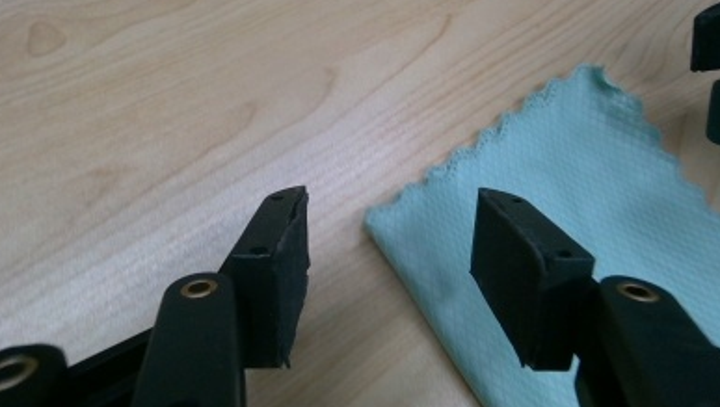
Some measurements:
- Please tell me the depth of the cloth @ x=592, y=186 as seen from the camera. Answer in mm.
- I'd estimate 149 mm.
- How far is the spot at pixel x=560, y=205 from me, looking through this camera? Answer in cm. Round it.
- Depth: 14 cm.
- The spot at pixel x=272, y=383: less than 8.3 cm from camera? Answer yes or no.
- No.
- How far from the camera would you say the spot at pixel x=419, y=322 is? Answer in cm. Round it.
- The spot at pixel x=419, y=322 sits about 12 cm away.
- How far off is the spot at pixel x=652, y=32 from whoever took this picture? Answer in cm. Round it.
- 20 cm.
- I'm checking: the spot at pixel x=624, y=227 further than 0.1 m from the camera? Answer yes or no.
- Yes.
